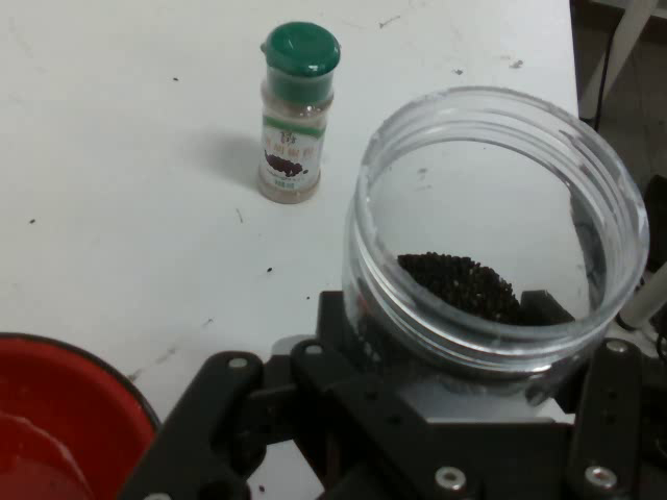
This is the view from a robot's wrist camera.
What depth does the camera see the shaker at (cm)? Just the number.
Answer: 32.1
